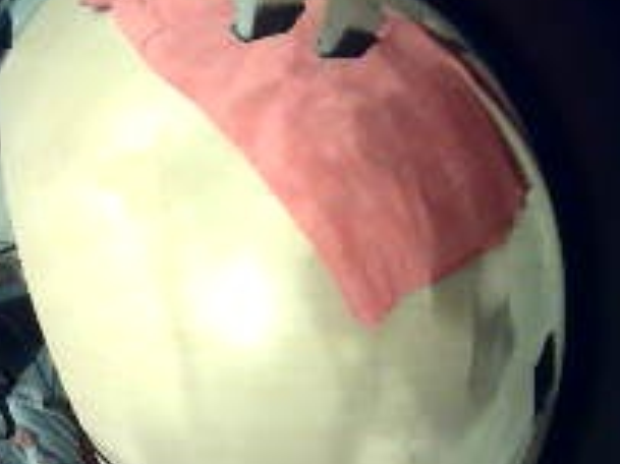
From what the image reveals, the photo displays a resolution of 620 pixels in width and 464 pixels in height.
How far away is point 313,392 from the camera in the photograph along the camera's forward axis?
0.117 meters

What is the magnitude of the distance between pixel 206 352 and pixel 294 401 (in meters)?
0.061

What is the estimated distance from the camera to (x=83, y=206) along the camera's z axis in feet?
0.399

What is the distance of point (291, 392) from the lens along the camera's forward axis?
117 millimetres

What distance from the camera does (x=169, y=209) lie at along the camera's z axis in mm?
120

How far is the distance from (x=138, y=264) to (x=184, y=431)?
140 millimetres

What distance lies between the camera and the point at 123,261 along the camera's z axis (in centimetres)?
11.9

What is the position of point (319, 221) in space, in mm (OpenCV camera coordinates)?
(4, -5, 117)

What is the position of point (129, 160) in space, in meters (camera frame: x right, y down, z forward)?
(-0.105, -0.056, 0.122)

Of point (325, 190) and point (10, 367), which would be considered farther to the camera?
point (10, 367)

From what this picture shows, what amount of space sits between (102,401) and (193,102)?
0.905ft

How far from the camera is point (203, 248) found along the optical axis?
12.0 centimetres

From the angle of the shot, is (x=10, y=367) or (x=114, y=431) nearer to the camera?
(x=114, y=431)

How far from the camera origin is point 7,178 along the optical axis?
0.414 feet

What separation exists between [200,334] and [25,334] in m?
1.785

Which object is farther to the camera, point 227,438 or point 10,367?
point 10,367

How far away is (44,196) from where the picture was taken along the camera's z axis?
0.123 meters

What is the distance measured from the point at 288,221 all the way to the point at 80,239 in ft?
0.526

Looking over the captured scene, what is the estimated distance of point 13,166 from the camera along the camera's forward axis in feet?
0.413

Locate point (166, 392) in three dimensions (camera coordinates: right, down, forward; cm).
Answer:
(-9.0, 11.6, 11.6)

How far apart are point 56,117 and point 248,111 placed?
18.9cm
